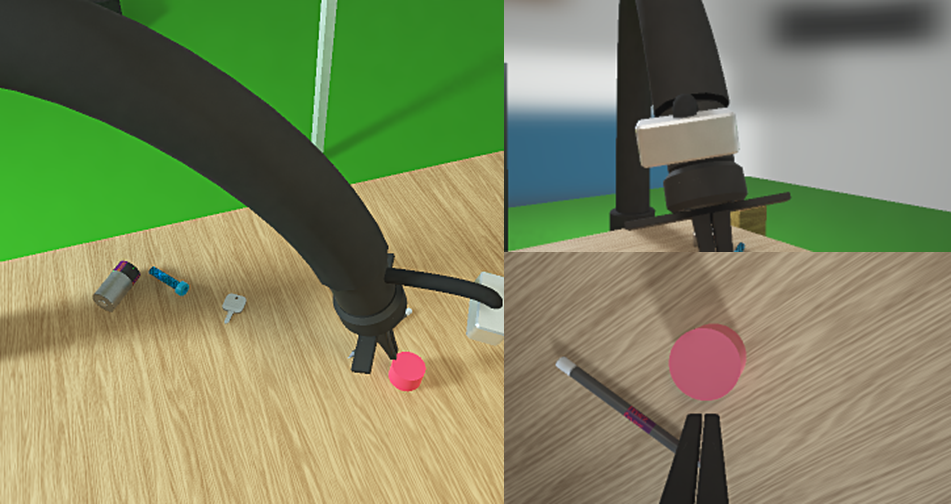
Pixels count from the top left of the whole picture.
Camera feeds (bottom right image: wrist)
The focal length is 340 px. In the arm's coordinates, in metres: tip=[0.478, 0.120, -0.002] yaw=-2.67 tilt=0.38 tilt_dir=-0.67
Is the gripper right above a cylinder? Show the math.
Cylinder: pixel (707, 362)
Where the gripper would land: (722, 388)
Offset right in the image ≈ -0.003 m
Offset up in the image ≈ 0.021 m
Image right, in the arm's axes = (cos(yaw), sin(yaw)) = (cos(-2.67), sin(-2.67)) = (-0.891, -0.454)
Image up, in the arm's axes = (-sin(yaw), cos(yaw)) = (0.454, -0.891)
Move = offset right × image right + offset up × image up = -0.003 × (-0.891, -0.454) + 0.021 × (0.454, -0.891) = (0.012, -0.017) m
Goal = tip + move = (0.478, 0.120) + (0.012, -0.017) = (0.490, 0.103) m
Distance to move = √(0.012² + (-0.017)²) = 0.021 m
Lined up (within 0.02 m)? 0.021 ≥ 0.02, so no
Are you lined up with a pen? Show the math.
Pen: pixel (618, 403)
Where the gripper would land: (722, 388)
Offset right in the image ≈ -0.061 m
Offset up in the image ≈ -0.010 m
Image right, in the arm's axes = (cos(yaw), sin(yaw)) = (cos(-2.67), sin(-2.67)) = (-0.891, -0.454)
Image up, in the arm's axes = (-sin(yaw), cos(yaw)) = (0.454, -0.891)
Move = offset right × image right + offset up × image up = -0.061 × (-0.891, -0.454) + (-0.010) × (0.454, -0.891) = (0.050, 0.037) m
Goal = tip + move = (0.478, 0.120) + (0.050, 0.037) = (0.528, 0.157) m
Distance to move = √(0.050² + 0.037²) = 0.062 m
Lined up (within 0.02 m)? 0.062 ≥ 0.02, so no
